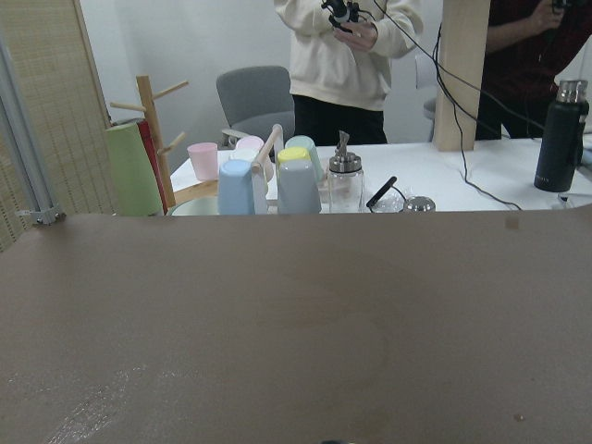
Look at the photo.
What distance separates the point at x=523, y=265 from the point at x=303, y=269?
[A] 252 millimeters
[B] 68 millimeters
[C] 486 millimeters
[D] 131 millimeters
[A] 252 millimeters
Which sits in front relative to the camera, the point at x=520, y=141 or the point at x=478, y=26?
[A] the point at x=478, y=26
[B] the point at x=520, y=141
[A] the point at x=478, y=26
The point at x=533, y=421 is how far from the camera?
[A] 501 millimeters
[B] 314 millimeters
[B] 314 millimeters
